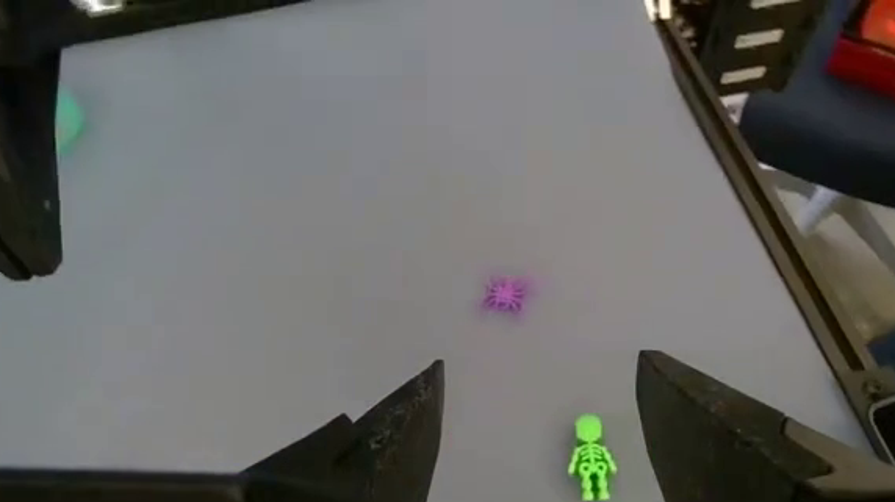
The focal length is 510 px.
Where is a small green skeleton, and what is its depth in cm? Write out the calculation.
Pixel: (593, 463)
Endpoints: (592, 415), (592, 501)
Apparent size = 501 - 415 = 86 px
Actual size: about 3.4 cm
Distance = focal length * actual size / apparent size = 510 * 3.4 / 86 = 20.2 cm
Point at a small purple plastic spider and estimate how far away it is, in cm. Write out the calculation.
Pixel: (506, 290)
Endpoints: (485, 294), (526, 294)
Apparent size = 526 - 485 = 41 px
Actual size: about 2.1 cm
Distance = focal length * actual size / apparent size = 510 * 2.1 / 41 = 26.1 cm
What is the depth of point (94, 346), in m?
0.27
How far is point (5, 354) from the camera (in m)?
0.27
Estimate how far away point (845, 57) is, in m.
0.65
